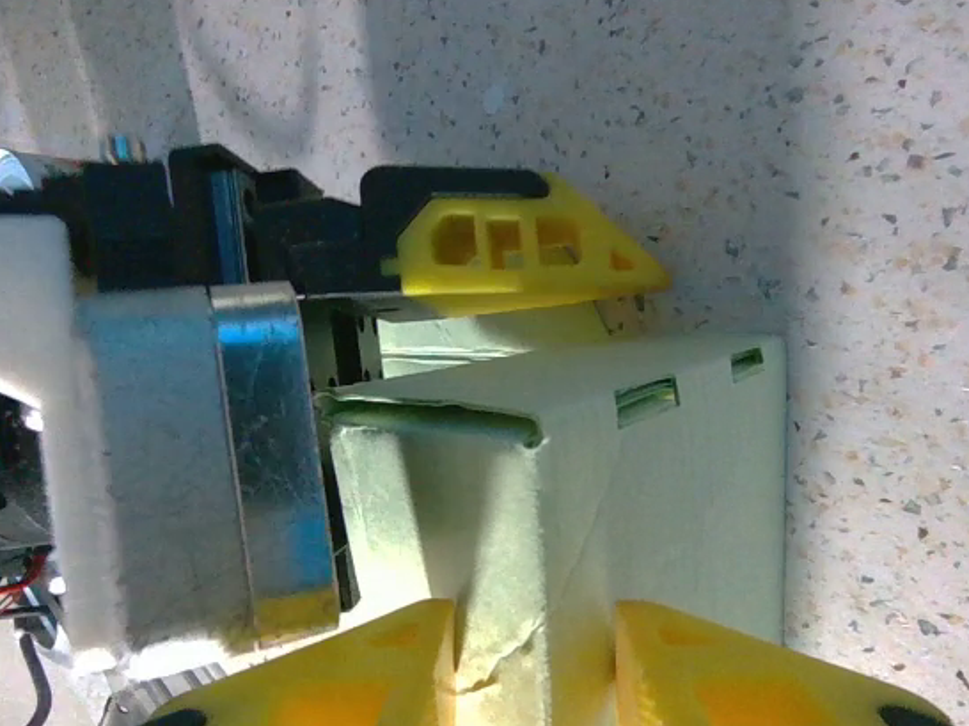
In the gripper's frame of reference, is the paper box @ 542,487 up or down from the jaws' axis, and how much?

up: 1 inch

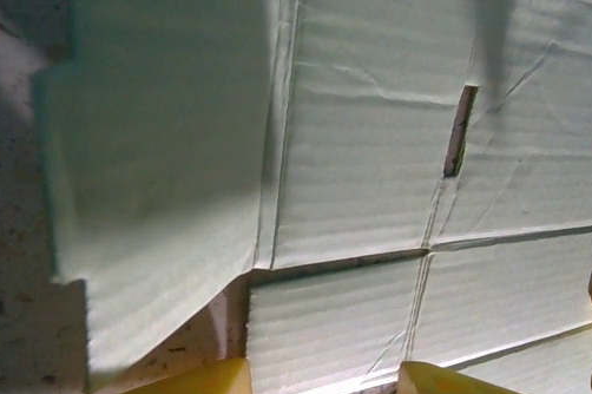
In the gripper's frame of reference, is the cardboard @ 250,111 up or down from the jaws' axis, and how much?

up: 2 inches

